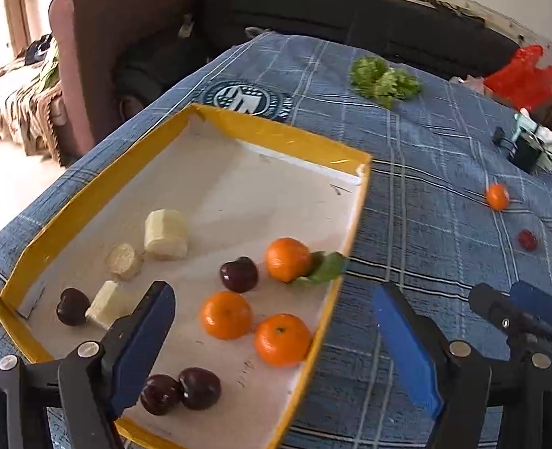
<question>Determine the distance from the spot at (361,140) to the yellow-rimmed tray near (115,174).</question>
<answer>305 millimeters</answer>
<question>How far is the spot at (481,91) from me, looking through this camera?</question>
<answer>980 millimeters</answer>
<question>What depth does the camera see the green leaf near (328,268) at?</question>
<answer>218 millimeters</answer>
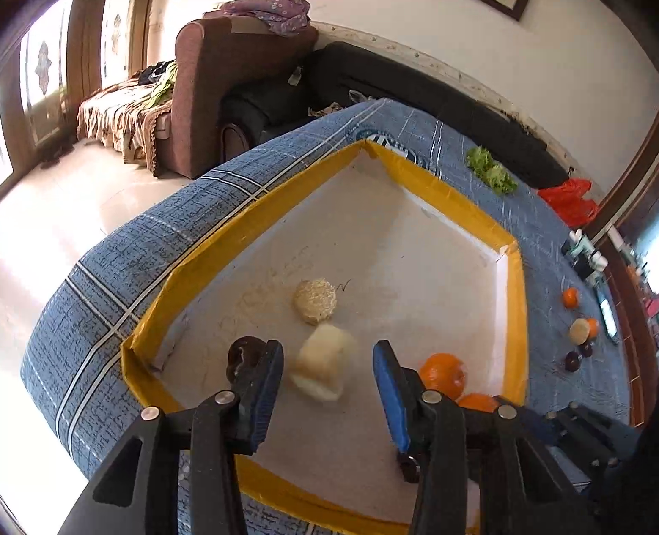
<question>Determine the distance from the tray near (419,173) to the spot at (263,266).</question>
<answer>214 millimeters</answer>
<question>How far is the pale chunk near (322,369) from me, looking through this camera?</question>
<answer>124 millimeters</answer>
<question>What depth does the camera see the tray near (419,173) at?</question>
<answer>281 millimeters</answer>
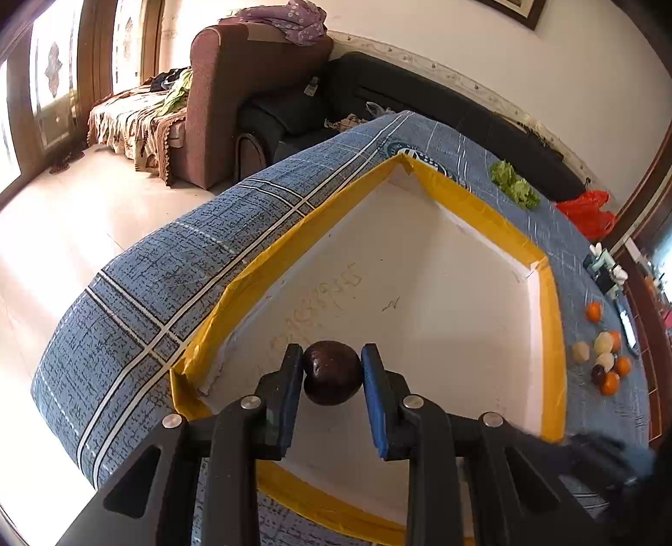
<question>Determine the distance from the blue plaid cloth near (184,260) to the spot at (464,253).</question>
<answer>260 millimeters</answer>
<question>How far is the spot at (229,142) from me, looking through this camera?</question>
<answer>1183 millimeters</answer>
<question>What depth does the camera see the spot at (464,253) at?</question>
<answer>260 millimeters</answer>
